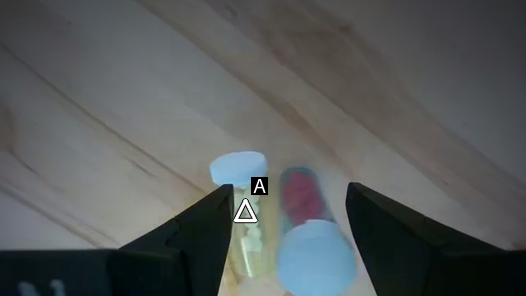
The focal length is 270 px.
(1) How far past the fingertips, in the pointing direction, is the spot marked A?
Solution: Roughly 24 mm
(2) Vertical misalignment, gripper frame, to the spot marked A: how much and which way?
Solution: Down: 23 mm
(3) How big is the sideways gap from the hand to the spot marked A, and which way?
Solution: Left: 21 mm
